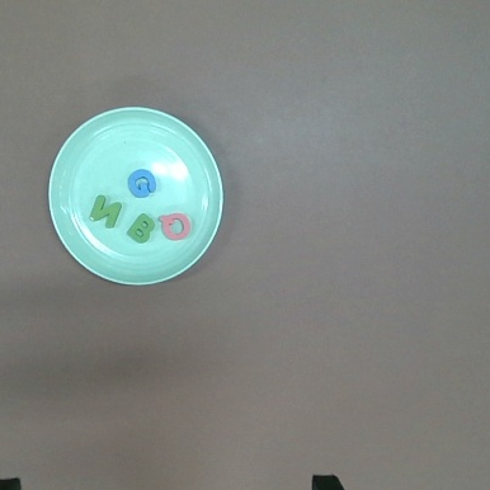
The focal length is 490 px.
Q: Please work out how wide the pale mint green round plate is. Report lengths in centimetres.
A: 19.7 cm
